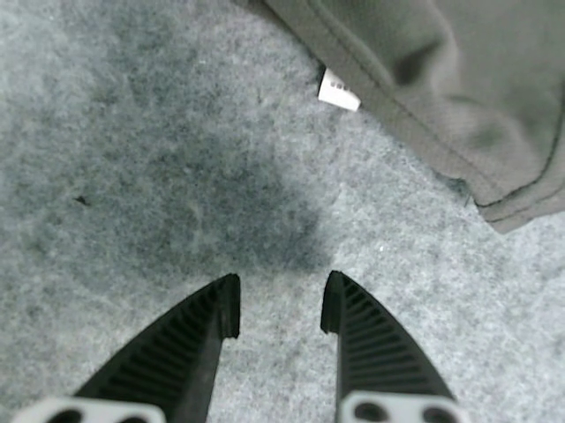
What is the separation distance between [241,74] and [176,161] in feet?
0.122

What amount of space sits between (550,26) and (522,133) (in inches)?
1.60

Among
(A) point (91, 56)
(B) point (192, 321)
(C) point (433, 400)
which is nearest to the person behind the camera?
(C) point (433, 400)

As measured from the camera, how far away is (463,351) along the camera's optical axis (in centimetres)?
13.8

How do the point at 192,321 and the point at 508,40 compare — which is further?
the point at 508,40

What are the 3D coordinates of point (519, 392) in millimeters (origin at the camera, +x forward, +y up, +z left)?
(139, -63, -80)

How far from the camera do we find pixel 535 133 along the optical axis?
13.9 cm

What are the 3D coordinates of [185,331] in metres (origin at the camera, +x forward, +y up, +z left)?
(0.097, -0.029, 0.025)

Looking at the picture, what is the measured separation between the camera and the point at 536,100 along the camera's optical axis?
0.140 m

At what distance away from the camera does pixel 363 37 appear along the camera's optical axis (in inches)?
5.29

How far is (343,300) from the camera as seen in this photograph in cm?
11.0

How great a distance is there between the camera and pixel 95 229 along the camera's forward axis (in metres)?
0.132

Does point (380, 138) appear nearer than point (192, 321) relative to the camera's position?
No

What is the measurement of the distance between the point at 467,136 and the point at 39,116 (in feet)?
0.471

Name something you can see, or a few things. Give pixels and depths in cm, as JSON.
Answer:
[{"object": "white label", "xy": [340, 90], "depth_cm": 13.7}]

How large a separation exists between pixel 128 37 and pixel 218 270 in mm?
84

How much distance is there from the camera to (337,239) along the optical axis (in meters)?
0.136

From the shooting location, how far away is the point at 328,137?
5.38 inches
